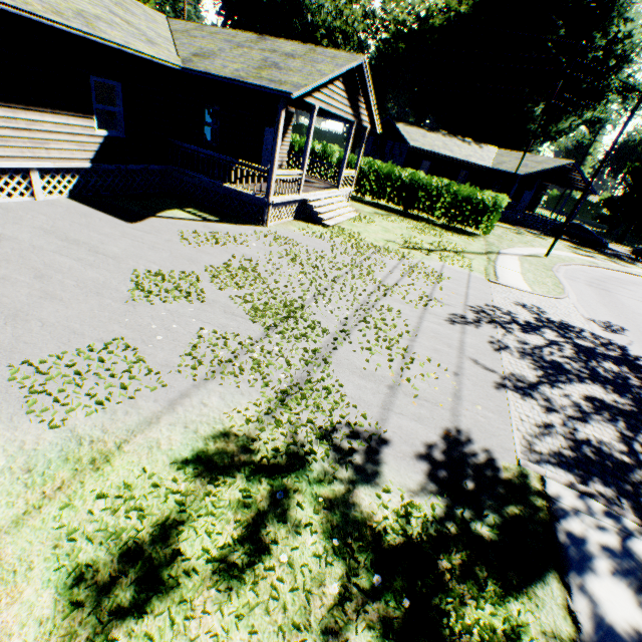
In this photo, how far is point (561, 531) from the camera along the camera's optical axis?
161 inches

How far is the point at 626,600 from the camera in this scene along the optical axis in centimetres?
354

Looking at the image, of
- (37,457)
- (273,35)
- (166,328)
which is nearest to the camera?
(37,457)

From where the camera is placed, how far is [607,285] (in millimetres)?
17969

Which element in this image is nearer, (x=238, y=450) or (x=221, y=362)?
(x=238, y=450)

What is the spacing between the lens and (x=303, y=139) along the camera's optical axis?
25.5 m

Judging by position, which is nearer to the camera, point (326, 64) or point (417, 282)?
point (417, 282)

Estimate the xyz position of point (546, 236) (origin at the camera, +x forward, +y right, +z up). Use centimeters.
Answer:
(3109, 2181, 821)

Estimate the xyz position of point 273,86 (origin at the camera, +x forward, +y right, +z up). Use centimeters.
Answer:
(1009, -150, 737)

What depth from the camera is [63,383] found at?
171 inches

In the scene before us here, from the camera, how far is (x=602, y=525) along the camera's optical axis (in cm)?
430

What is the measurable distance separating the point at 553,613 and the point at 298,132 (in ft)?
297

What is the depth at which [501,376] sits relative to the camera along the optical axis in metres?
7.14

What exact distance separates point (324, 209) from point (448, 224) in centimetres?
1114

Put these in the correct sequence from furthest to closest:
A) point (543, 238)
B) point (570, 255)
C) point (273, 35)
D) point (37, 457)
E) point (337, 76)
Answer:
point (273, 35) → point (543, 238) → point (570, 255) → point (337, 76) → point (37, 457)

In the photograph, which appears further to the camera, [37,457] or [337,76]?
[337,76]

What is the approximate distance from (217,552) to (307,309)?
5.31 m

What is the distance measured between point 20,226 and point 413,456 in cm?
1048

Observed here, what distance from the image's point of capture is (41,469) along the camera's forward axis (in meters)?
3.42

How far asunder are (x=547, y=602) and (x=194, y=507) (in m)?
3.83

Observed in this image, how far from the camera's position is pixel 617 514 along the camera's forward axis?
4.51 m

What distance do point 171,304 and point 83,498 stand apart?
13.2ft

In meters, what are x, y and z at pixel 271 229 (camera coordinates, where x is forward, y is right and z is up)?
(12.68, -1.96, 3.63)
